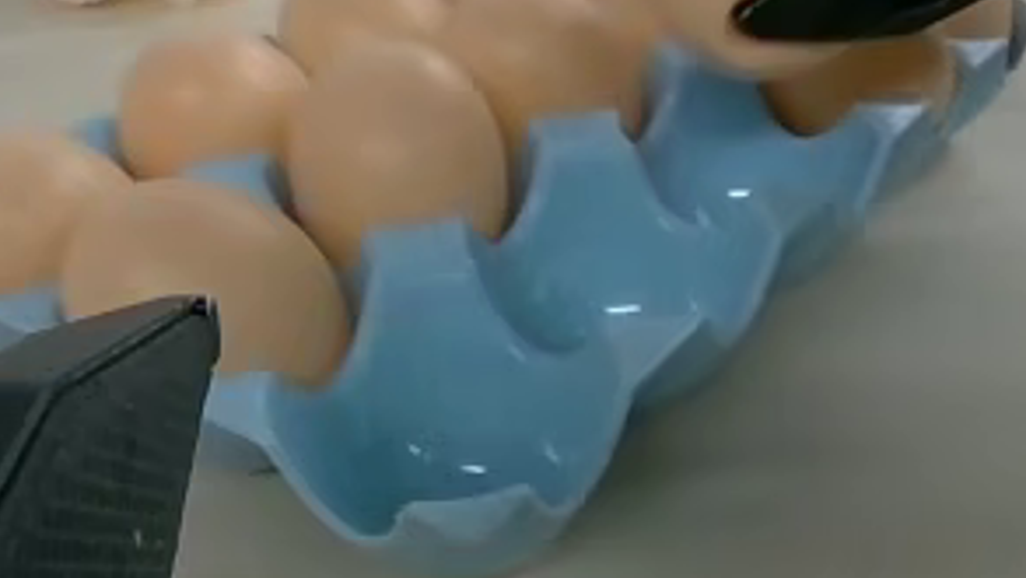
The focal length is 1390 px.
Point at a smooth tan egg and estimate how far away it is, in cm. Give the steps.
Position in the image: (393, 134)
Edge pixels: (289, 170), (498, 126)
Size in pixels = sqrt((498 - 289)^2 + (170 - 126)^2) = 214 px
Physical size: about 3.7 cm
Distance from the camera = focal length * physical size / size in pixels = 1390 * 3.7 / 214 = 24.0 cm
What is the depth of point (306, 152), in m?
0.242
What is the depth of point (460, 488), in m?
0.202
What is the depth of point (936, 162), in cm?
31.9
